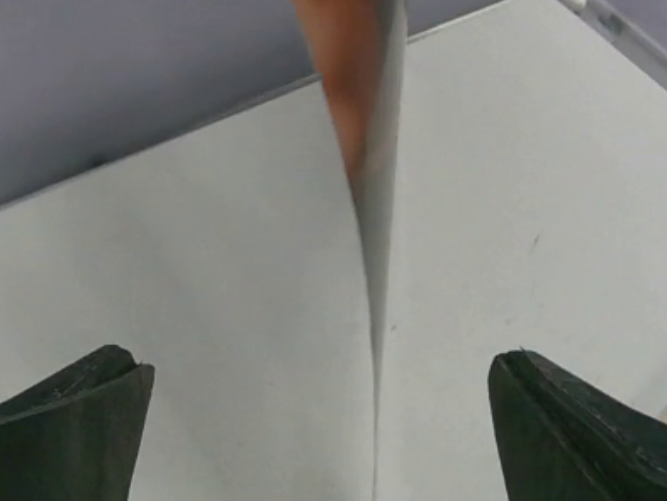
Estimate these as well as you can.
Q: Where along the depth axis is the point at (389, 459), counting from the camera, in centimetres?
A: Looking through the camera, the point at (389, 459) is about 38.0 centimetres away.
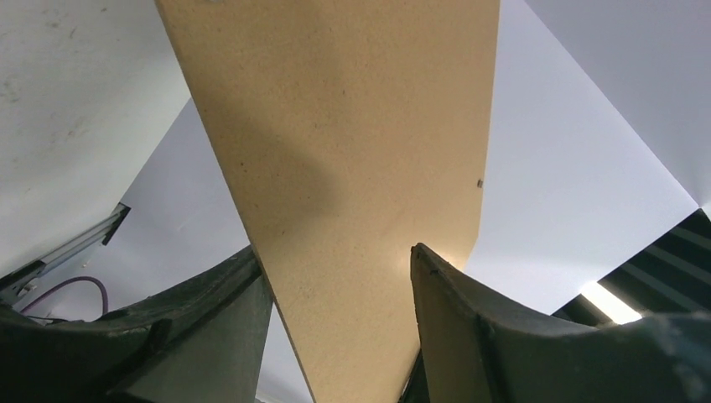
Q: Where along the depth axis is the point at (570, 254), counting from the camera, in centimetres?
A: Looking through the camera, the point at (570, 254) is about 80.8 centimetres away.
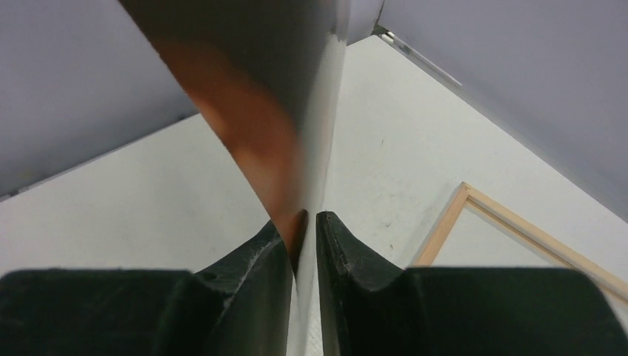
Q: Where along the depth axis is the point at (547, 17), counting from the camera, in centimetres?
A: Looking through the camera, the point at (547, 17) is about 43.8 centimetres away.
